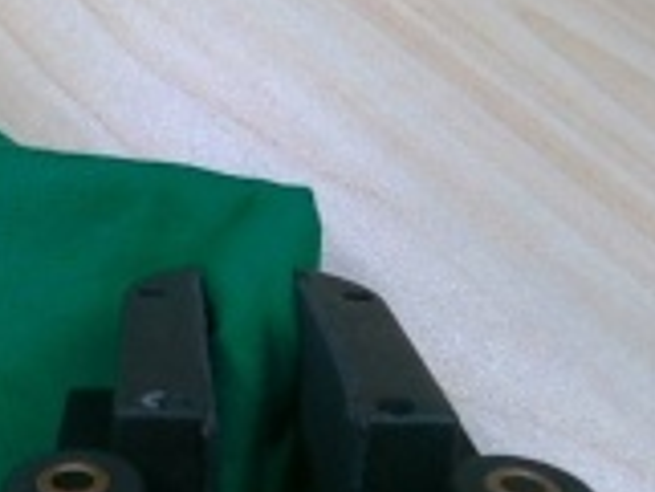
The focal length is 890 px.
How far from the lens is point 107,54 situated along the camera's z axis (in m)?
0.154

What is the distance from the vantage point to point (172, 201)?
0.129m

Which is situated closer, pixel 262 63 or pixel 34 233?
pixel 34 233

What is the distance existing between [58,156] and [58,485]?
7.6 cm

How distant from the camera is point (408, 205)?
15.0 centimetres

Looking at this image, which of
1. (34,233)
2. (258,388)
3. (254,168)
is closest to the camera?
(258,388)

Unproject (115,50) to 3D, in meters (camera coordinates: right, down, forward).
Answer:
(-0.038, -0.035, 0.155)

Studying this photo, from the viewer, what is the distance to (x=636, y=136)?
16.2 cm

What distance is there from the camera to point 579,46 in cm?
16.9

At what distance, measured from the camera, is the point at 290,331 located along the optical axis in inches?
4.32

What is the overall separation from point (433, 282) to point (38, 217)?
6.2 centimetres

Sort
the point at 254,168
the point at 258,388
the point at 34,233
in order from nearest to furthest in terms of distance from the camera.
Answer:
the point at 258,388, the point at 34,233, the point at 254,168

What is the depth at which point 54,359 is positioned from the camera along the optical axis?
11.3 cm

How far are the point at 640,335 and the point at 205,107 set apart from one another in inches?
3.07

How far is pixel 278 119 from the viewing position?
0.153m

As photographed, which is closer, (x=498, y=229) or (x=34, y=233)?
(x=34, y=233)

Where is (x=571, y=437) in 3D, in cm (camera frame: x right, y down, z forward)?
(3.4, 2.8, 13.6)

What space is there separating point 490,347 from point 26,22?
98 mm

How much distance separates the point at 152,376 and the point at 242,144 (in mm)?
76

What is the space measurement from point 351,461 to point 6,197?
0.249 ft

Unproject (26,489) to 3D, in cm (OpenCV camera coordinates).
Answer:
(-2.3, 1.9, 6.5)

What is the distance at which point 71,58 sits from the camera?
15.3 centimetres

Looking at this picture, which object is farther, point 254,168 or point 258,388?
point 254,168
